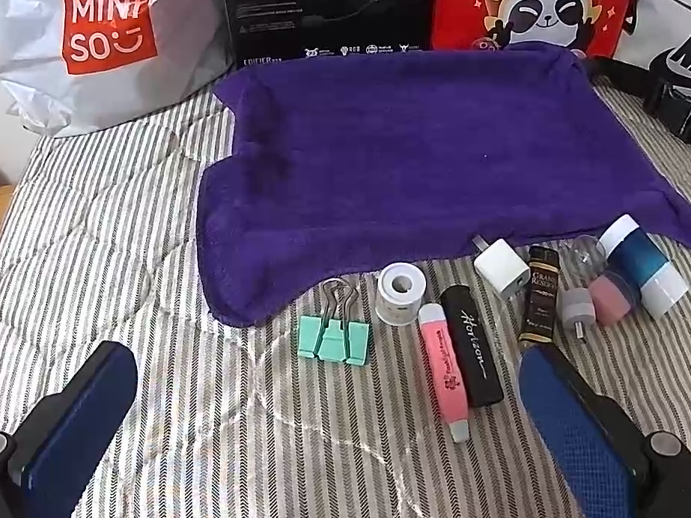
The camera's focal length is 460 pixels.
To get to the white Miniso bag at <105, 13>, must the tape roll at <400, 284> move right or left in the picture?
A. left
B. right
A.
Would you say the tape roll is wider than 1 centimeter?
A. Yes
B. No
A.
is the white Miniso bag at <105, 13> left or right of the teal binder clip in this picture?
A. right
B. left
B.
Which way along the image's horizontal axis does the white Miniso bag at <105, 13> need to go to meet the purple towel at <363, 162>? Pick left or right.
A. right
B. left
A.
